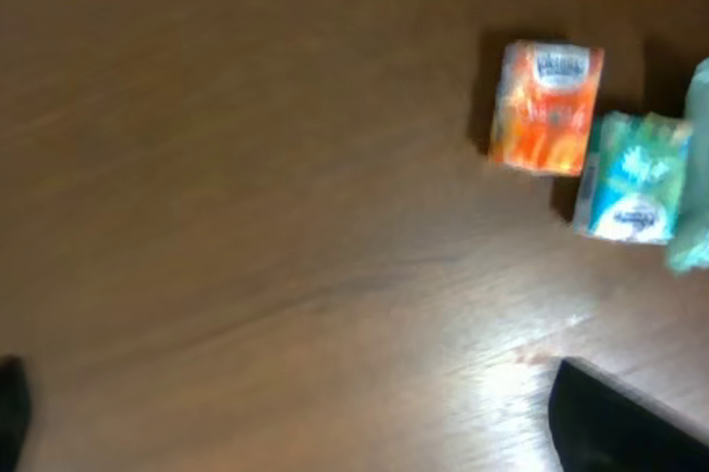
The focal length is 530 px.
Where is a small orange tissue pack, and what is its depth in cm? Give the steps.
Location: (552, 72)
Edge pixels: (532, 170), (556, 45)
Apparent size = sqrt((556 - 532)**2 + (170 - 45)**2) = 127 px
Real size ~ 7.7 cm
Depth = focal length * real size / apparent size = 530 * 7.7 / 127 = 32.1 cm
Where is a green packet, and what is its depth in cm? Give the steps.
Location: (629, 200)
Edge pixels: (621, 240), (644, 118)
Apparent size = sqrt((644 - 621)**2 + (240 - 118)**2) = 124 px
Real size ~ 7.7 cm
Depth = focal length * real size / apparent size = 530 * 7.7 / 124 = 32.9 cm
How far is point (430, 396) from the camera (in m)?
0.362
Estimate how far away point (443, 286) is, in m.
0.355
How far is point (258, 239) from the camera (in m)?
0.345
